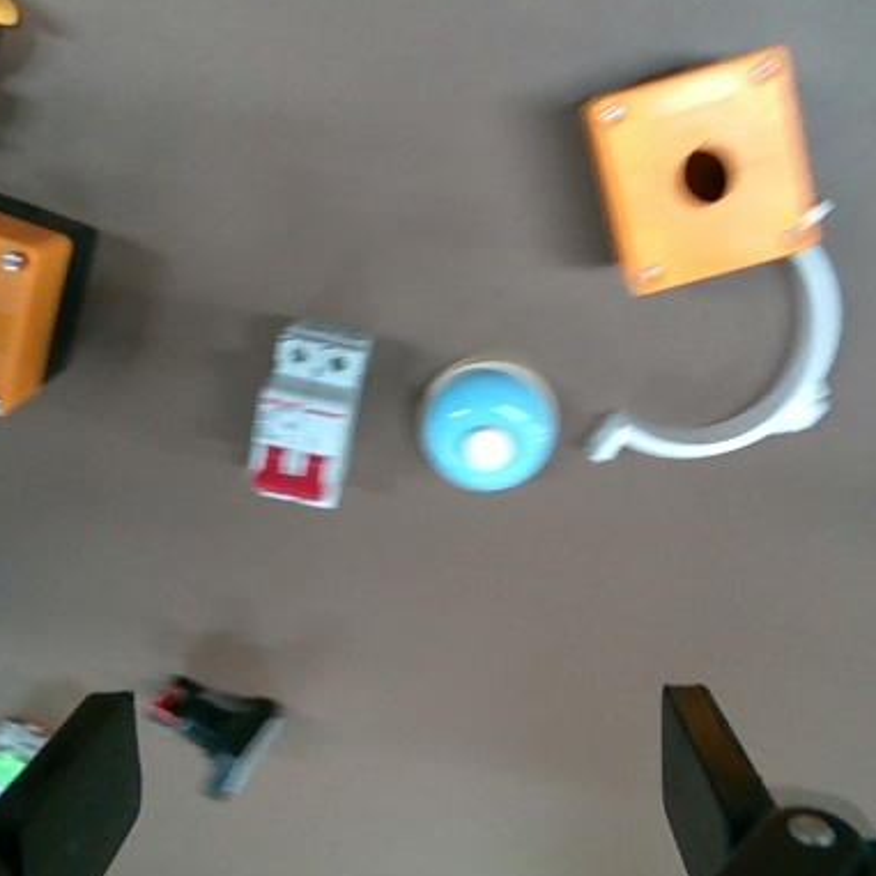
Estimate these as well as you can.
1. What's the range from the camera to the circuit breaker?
In this image, the depth of the circuit breaker is roughly 372 mm.
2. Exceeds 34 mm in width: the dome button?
Yes
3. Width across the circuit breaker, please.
The breadth of the circuit breaker is about 42 mm.
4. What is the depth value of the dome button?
The scene depth at the dome button is 400 mm.
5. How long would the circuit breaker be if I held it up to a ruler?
The physical length of the circuit breaker comes to roughly 80 mm.
